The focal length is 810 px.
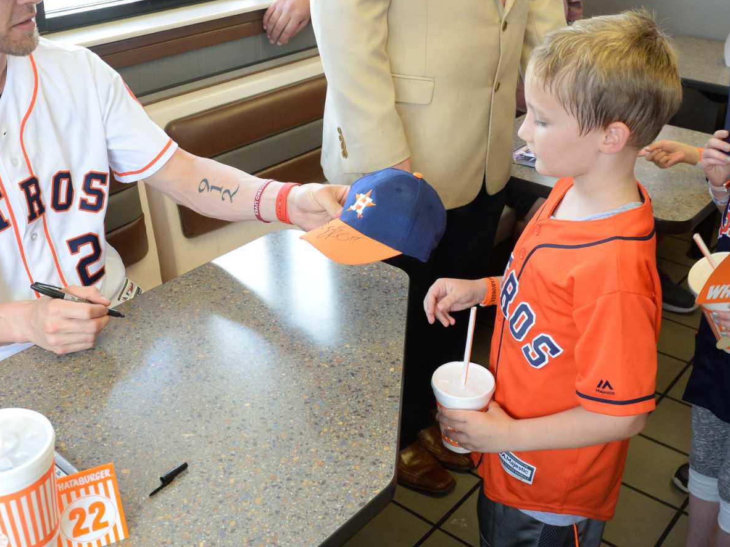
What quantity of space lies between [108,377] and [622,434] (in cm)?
82

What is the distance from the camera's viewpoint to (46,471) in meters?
0.89

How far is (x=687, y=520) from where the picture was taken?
7.70 feet

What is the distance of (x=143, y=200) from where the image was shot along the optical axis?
2.22 metres

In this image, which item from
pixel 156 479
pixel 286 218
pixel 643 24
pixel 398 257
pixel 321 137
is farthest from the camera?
pixel 321 137

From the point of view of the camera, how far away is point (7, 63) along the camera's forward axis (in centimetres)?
161

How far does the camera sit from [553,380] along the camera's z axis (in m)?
1.39

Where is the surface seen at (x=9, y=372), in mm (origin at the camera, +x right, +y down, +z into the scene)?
(-596, 166, 1341)

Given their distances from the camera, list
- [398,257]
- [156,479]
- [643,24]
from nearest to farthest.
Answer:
[156,479]
[643,24]
[398,257]

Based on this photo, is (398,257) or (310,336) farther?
(398,257)

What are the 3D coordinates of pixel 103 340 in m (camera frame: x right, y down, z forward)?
(-0.47, 0.12, 1.43)

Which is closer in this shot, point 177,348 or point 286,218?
point 177,348

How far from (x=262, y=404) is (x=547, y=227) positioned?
0.57 meters

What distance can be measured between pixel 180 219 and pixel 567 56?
129 centimetres

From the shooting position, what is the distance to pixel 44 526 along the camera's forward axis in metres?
0.92

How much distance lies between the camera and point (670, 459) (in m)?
2.55

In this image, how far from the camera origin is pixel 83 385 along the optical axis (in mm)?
1311

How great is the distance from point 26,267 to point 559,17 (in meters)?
1.59

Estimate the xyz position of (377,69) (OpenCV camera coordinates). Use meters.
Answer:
(0.03, -0.48, 1.90)

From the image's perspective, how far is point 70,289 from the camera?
1.44 metres

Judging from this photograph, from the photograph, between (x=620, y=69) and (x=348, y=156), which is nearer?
(x=620, y=69)

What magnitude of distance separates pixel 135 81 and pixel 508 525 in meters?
1.57

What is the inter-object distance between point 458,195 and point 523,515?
2.91ft
